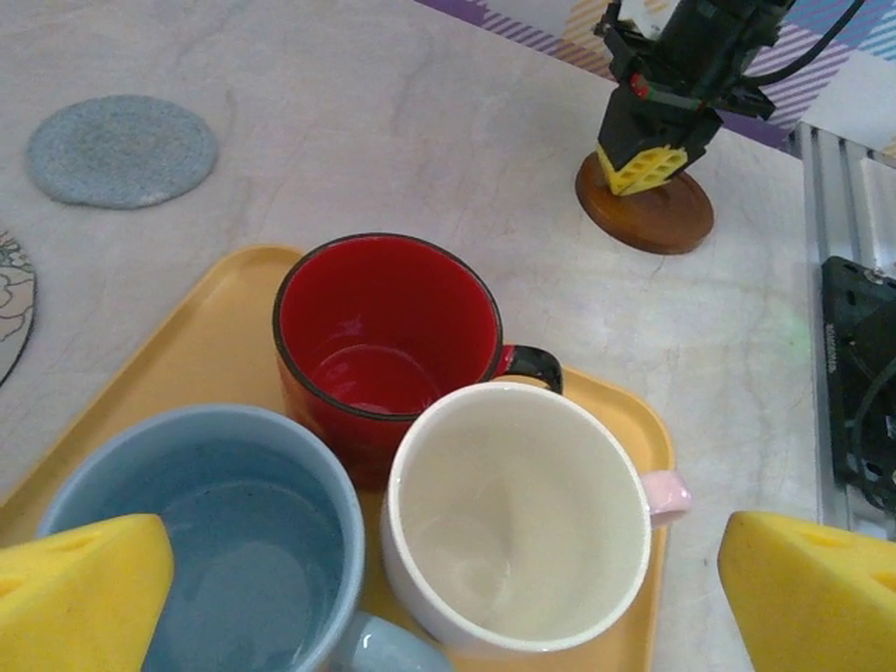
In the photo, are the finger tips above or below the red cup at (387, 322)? The finger tips appear below the red cup at (387, 322) in the photo.
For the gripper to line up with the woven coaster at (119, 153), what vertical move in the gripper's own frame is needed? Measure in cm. Go 2.6 cm up.
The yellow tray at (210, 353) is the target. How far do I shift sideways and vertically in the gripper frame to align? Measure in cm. Aligning the claw with the yellow tray at (210, 353) in the end effector's frame takes 11.8 cm left and 5.8 cm down.
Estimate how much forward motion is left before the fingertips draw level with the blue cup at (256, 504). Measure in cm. 11.4 cm in the pointing direction.
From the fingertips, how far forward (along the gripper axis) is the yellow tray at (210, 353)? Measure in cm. I'd say 18.1 cm.
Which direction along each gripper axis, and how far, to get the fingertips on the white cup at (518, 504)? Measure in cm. In the gripper's own frame, the offset from the fingertips to the white cup at (518, 504) is 3.3 cm right, 9.4 cm down and 11.1 cm forward.
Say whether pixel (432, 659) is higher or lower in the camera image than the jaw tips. Pixel (432, 659) is lower in the camera image.
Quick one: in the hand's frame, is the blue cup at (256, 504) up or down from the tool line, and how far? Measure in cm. The up/down move of the end effector in its own frame that lines it up with the blue cup at (256, 504) is 9.7 cm down.
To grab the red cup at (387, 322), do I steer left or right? The answer is left.
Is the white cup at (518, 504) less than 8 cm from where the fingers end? no
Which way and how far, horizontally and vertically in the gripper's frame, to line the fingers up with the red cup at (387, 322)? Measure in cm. Aligning the claw with the red cup at (387, 322) in the end effector's frame takes 2.7 cm left and 4.2 cm down.
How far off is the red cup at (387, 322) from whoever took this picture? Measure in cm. The camera is 27.6 cm from the red cup at (387, 322).
